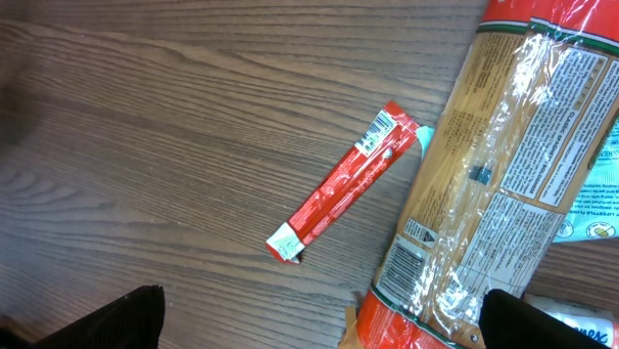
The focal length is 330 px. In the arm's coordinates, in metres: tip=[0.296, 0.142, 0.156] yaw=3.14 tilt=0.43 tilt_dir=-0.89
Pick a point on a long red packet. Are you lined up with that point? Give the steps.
Long red packet: pixel (389, 138)
Spot straight below the gripper: (385, 209)
Gap right in the image ≈ 0.002 m
Gap up in the image ≈ 0.052 m
Image right, in the arm's axes = (cos(yaw), sin(yaw)) = (cos(3.14), sin(3.14)) = (-1.000, 0.002)
Image up, in the arm's axes = (-sin(yaw), cos(yaw)) = (-0.002, -1.000)
Move = gap right * image right + gap up * image up = 0.002 * (-1.000, 0.002) + 0.052 * (-0.002, -1.000) = (-0.002, -0.052) m
New position = tip + move = (0.296, 0.142) + (-0.002, -0.052) = (0.294, 0.090) m
Distance to move = sqrt((-0.002)^2 + (-0.052)^2) = 0.052 m
Lined up (within 0.02 m)? 0.052 >= 0.02, so no
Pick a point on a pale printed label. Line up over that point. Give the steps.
Pale printed label: pixel (579, 67)
Spot straight below the gripper: (385, 209)
Gap right in the image ≈ 0.097 m
Gap up in the image ≈ 0.084 m
Image right, in the arm's axes = (cos(yaw), sin(yaw)) = (cos(3.14), sin(3.14)) = (-1.000, 0.002)
Image up, in the arm's axes = (-sin(yaw), cos(yaw)) = (-0.002, -1.000)
Move = gap right * image right + gap up * image up = 0.097 * (-1.000, 0.002) + 0.084 * (-0.002, -1.000) = (-0.097, -0.084) m
New position = tip + move = (0.296, 0.142) + (-0.097, -0.084) = (0.199, 0.058) m
Distance to move = sqrt((-0.097)^2 + (-0.084)^2) = 0.128 m
Lined up to begin with (within 0.02 m)? 0.128 >= 0.02, so no
